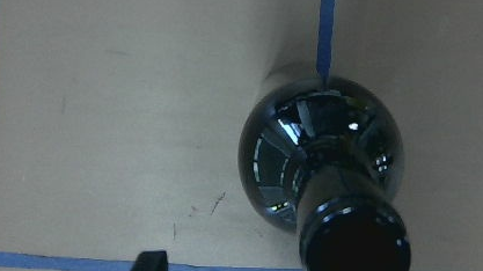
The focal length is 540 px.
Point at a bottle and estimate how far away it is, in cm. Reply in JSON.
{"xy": [310, 192], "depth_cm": 15.5}
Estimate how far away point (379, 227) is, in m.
0.134
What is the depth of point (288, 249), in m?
0.390
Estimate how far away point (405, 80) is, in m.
0.383
